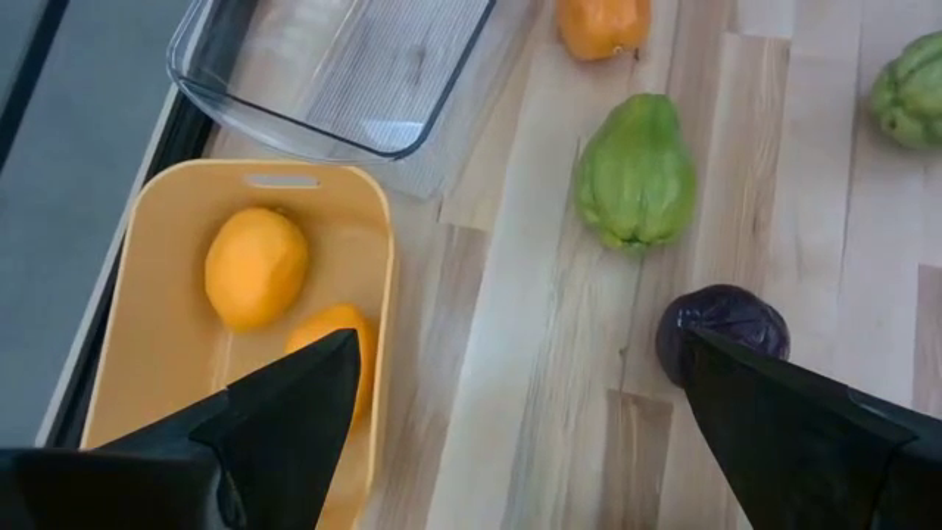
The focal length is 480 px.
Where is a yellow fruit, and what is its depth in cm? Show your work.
Pixel: (256, 258)
Edges: (221, 319), (287, 219)
Size in pixels = sqrt((287 - 221)^2 + (319 - 219)^2) = 120 px
Real size ≈ 7.0 cm
Depth = focal length * real size / size in pixels = 480 * 7.0 / 120 = 28.0 cm
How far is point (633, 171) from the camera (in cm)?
26.3
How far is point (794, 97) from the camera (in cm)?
31.8
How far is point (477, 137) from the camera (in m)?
0.333
